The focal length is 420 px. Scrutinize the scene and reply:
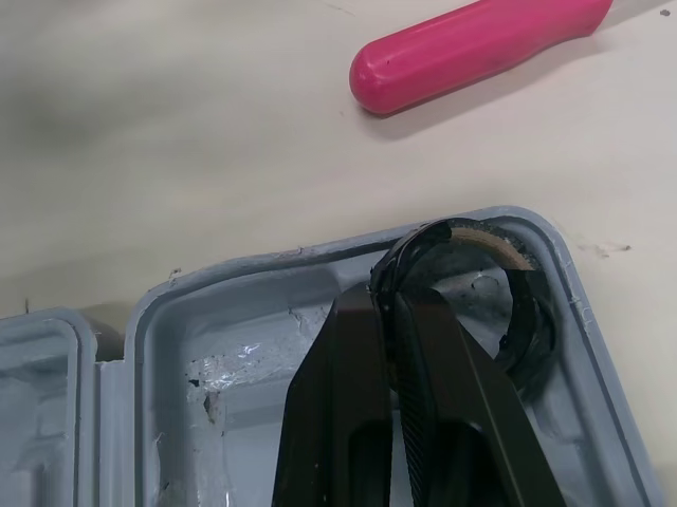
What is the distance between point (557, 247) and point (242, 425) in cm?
10.0

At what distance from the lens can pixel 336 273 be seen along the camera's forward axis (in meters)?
0.119

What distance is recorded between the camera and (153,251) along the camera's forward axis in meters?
0.154

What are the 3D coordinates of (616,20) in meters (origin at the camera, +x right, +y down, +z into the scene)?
(0.104, -0.089, 0.156)

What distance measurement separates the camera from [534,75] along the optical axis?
155mm

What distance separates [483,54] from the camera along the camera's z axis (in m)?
0.142

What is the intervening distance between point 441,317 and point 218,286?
70mm

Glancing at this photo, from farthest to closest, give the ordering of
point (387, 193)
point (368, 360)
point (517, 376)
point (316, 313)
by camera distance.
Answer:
point (387, 193) > point (316, 313) > point (517, 376) > point (368, 360)

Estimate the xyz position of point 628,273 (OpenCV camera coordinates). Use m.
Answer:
(0.089, 0.006, 0.127)

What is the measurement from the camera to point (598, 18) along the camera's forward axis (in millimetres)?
143

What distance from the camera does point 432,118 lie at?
156mm

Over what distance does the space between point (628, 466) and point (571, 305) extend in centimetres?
3.8

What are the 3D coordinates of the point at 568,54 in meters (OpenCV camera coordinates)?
(0.086, -0.076, 0.156)

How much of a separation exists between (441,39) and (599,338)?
10.5 centimetres

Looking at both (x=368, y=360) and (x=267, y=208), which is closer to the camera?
(x=368, y=360)

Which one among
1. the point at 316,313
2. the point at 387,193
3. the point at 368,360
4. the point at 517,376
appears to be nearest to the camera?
the point at 368,360

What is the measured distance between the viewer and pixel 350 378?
65mm

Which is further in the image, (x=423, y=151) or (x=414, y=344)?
(x=423, y=151)

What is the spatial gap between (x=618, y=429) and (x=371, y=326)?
0.225 feet

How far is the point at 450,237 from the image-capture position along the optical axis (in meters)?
0.095

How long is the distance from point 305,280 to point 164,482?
65mm

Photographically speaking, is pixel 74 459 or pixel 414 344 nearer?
pixel 414 344

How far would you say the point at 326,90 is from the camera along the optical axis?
16.9cm
